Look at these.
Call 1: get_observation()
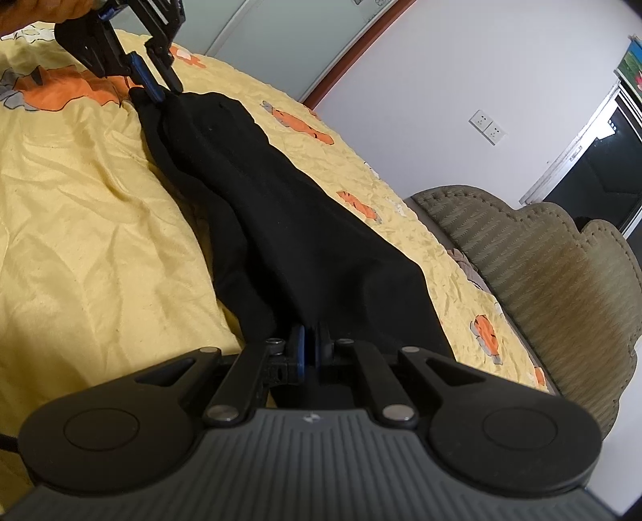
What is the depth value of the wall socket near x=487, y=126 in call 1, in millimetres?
1155 millimeters

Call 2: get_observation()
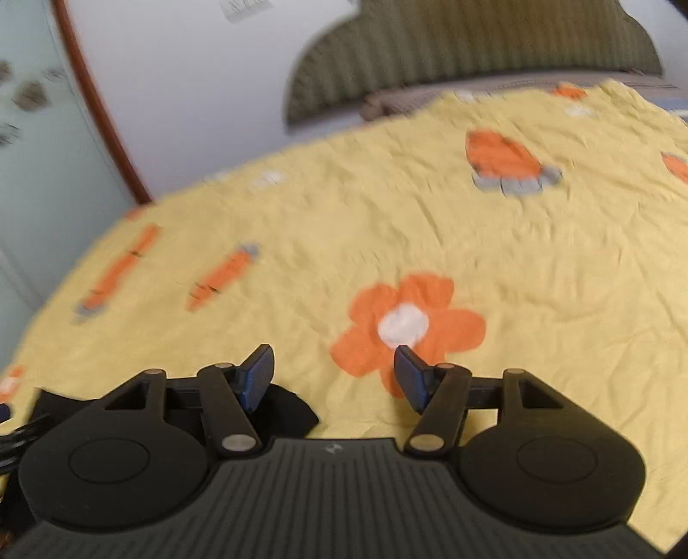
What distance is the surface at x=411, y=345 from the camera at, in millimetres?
189 millimeters

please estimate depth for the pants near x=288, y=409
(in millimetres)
158 millimeters

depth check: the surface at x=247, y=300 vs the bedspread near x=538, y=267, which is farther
the surface at x=247, y=300

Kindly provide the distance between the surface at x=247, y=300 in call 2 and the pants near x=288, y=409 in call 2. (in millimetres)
141 millimeters

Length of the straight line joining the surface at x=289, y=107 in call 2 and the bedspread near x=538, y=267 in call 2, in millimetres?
1145 millimeters

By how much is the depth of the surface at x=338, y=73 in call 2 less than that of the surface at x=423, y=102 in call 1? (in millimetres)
259 millimeters

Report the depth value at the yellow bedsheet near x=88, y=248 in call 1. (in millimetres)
106 millimeters

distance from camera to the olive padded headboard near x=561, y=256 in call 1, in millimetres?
1046 millimeters

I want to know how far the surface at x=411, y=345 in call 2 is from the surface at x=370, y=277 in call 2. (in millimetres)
75 millimeters

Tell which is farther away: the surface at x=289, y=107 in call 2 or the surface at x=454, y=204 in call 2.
the surface at x=289, y=107 in call 2

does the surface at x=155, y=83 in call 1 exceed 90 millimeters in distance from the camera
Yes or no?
yes

